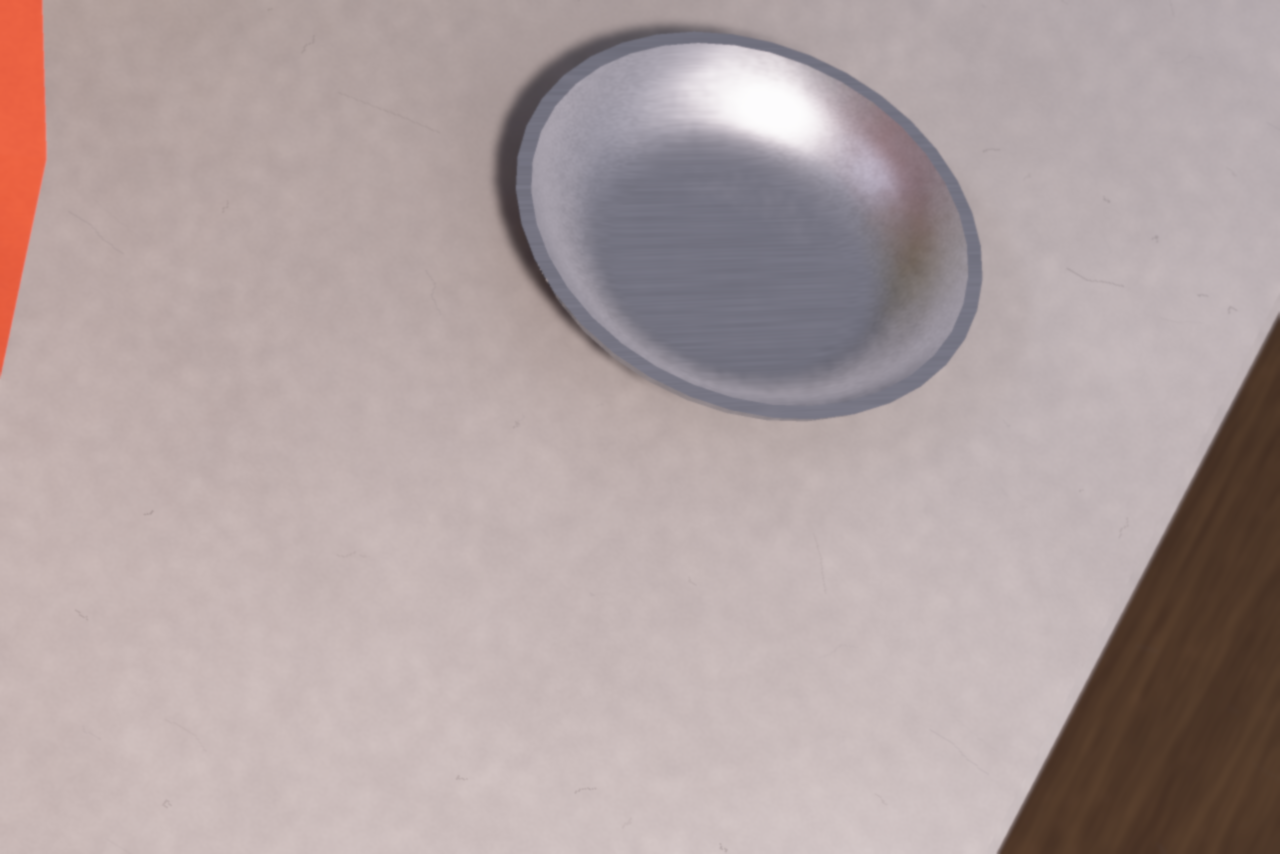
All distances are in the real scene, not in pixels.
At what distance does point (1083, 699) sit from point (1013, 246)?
1128 millimetres

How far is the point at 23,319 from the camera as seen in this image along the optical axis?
2.059 feet

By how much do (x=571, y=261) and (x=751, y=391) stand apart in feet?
0.141

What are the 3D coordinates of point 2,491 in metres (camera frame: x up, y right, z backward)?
(-0.011, -0.113, -0.605)

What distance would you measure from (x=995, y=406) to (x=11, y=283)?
1.064ft

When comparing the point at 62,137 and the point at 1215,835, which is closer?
the point at 62,137

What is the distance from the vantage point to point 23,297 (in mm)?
631

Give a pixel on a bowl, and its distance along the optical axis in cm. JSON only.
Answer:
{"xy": [748, 226], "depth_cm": 68.3}

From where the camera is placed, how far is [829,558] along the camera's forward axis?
2.121 ft

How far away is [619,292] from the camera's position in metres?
0.664

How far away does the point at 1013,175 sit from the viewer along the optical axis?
717 mm

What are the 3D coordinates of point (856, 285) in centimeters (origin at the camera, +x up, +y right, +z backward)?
(2.8, 4.3, -68.1)

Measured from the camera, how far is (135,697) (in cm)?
58.9

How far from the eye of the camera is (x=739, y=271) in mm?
676

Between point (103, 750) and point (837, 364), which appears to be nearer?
point (103, 750)

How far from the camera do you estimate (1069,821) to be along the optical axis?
1.761 m

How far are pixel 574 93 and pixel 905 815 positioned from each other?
158 millimetres
